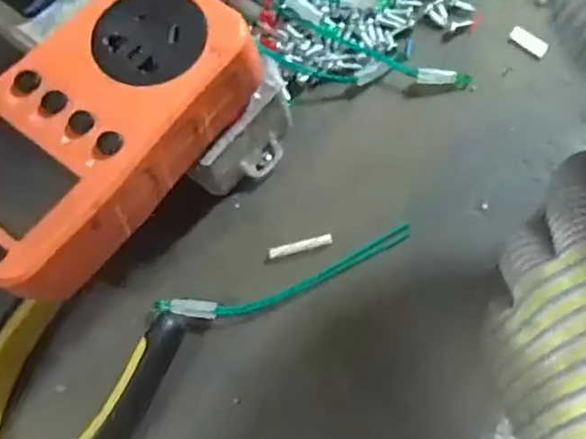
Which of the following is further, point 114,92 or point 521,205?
point 521,205

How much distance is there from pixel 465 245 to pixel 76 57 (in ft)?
0.546

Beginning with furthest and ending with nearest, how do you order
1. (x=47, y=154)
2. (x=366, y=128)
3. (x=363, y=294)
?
(x=366, y=128) > (x=363, y=294) > (x=47, y=154)

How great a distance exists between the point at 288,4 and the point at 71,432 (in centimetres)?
21.2

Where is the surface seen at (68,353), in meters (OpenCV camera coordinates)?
(-0.088, 0.055, 0.263)

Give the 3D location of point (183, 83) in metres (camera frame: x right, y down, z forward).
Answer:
(-0.037, -0.048, 0.226)

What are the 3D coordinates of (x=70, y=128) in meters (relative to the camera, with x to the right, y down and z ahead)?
(-0.074, -0.031, 0.225)

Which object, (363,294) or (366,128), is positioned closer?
(363,294)

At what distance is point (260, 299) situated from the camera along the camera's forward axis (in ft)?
0.853

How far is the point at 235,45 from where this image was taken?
8.98 inches

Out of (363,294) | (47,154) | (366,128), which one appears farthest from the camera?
(366,128)

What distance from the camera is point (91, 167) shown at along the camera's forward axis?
21.8 centimetres

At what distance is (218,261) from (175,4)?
0.104m

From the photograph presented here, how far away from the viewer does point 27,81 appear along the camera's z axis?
233 millimetres

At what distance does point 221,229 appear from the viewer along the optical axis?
276 millimetres

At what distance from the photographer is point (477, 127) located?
0.276 meters

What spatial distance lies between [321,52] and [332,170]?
61 mm

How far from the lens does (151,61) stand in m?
0.231

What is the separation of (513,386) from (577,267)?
46 millimetres

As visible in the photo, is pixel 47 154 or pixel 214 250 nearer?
pixel 47 154

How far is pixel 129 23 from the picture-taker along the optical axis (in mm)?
238

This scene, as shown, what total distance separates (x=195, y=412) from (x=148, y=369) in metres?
0.026

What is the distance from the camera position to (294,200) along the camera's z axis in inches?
10.87
